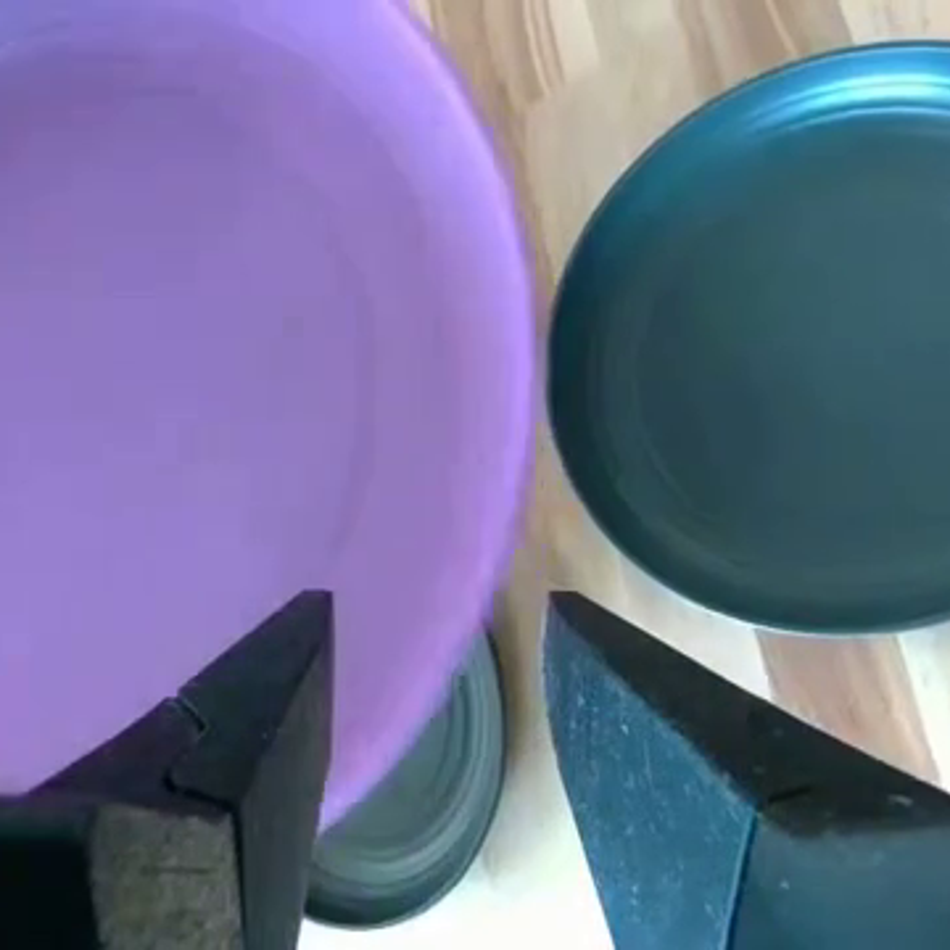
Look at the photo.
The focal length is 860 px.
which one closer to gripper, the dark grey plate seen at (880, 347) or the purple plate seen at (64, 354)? purple plate
